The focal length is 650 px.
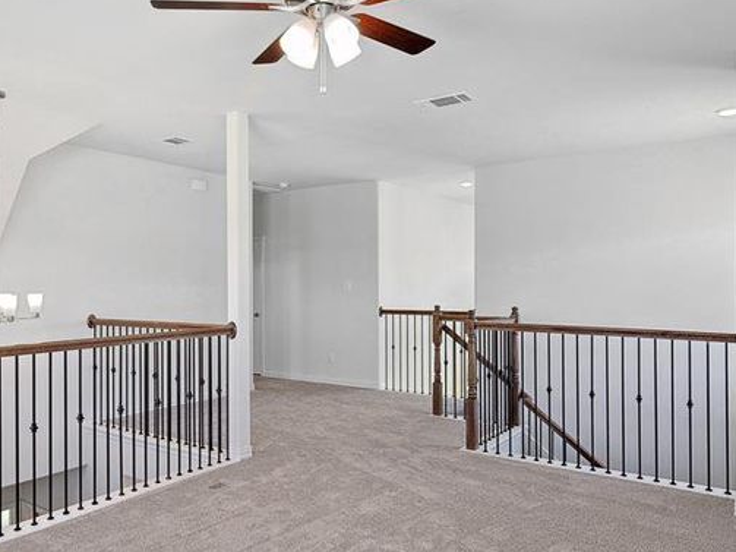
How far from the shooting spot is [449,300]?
1050 centimetres

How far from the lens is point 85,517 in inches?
134

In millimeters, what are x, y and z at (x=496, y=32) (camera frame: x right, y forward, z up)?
(650, 3564, 1269)

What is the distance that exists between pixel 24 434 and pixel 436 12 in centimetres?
480

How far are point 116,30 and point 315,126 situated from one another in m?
2.40

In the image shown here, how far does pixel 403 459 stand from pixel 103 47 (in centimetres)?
346

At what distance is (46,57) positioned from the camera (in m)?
3.51

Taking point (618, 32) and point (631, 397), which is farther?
point (631, 397)

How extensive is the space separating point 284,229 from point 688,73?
569cm

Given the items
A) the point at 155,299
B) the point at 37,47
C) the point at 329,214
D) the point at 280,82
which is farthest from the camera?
the point at 329,214

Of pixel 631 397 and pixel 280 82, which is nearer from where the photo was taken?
pixel 280 82

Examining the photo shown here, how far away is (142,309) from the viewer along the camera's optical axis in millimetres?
6576

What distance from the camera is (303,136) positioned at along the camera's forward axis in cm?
580

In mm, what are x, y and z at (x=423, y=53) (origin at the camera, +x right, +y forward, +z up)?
(297, 3830, 1270)

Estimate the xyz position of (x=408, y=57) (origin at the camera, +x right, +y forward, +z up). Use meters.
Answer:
(0.22, 3.86, 1.26)

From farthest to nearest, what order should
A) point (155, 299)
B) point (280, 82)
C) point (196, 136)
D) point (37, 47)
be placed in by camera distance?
1. point (155, 299)
2. point (196, 136)
3. point (280, 82)
4. point (37, 47)

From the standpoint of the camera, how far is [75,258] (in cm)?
580

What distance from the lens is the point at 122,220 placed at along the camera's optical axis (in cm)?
633

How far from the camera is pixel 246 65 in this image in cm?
384

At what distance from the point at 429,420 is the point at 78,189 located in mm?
4002

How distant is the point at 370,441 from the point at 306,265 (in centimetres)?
392

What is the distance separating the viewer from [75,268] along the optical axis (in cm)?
581

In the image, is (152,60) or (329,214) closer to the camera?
(152,60)
